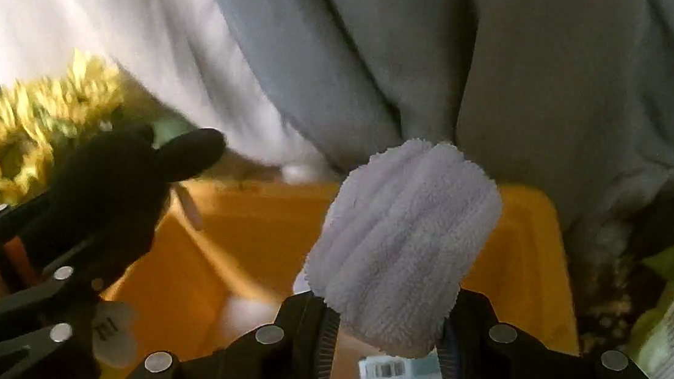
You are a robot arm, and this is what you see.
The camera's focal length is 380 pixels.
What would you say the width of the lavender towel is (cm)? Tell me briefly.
Maybe 4.1 centimeters.
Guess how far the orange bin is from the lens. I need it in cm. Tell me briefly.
26.4 centimeters from the camera.
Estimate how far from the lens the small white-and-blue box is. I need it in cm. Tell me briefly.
Estimated at 21.1 centimeters.
